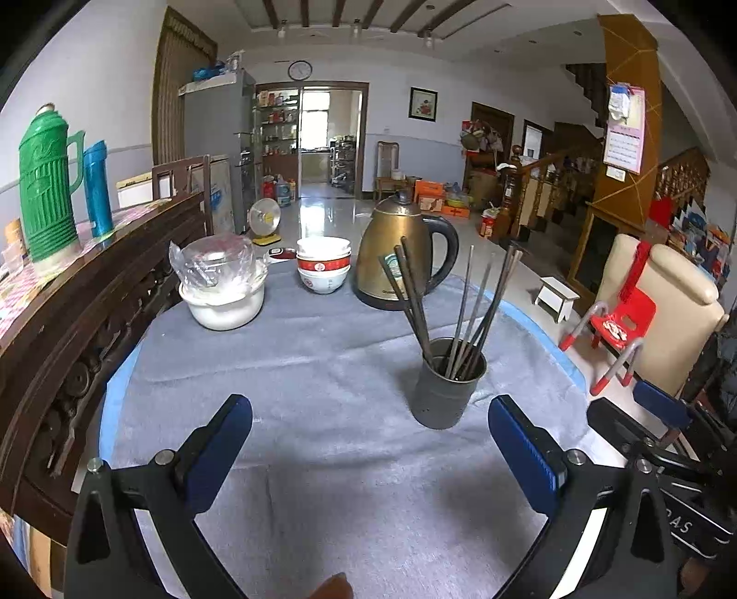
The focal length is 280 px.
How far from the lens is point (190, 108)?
1.787 m

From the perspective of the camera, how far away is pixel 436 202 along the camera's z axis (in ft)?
13.111

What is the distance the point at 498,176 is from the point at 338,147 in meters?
2.782

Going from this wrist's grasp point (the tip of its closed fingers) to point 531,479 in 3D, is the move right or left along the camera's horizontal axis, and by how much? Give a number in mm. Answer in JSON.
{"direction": "right", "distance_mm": 52}

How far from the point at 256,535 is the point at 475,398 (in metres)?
0.353

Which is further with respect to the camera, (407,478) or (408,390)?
(408,390)

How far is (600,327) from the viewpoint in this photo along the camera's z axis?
1.191 meters

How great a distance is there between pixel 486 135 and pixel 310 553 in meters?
5.612

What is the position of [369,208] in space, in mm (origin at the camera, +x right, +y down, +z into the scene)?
(30, -1557, 3897)

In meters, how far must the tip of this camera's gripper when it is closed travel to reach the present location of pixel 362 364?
0.322

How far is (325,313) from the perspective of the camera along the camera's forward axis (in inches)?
22.19

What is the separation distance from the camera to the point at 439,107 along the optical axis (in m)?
3.675

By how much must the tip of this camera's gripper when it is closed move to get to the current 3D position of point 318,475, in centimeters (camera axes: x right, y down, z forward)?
(-5.7, 15.0, 15.6)

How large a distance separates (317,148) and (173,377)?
188.70 inches

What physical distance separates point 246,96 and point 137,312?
2.880 metres

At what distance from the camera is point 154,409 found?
0.319m

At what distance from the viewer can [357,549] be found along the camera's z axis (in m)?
0.216

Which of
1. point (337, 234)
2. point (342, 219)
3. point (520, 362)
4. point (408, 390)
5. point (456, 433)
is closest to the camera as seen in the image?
point (456, 433)

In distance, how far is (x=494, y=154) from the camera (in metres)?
4.175

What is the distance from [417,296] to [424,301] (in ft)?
1.099

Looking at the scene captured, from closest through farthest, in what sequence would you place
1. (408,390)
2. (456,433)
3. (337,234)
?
(456,433)
(408,390)
(337,234)

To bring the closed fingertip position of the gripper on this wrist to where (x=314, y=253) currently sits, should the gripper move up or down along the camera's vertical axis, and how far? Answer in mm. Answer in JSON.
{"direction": "up", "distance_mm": 162}

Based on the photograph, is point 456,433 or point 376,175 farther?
point 376,175

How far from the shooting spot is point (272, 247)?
8.124 ft

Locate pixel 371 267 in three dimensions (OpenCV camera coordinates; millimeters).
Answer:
(8, -96, 555)

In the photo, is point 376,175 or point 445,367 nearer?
point 445,367

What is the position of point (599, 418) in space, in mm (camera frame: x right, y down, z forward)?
(128, 57, 109)
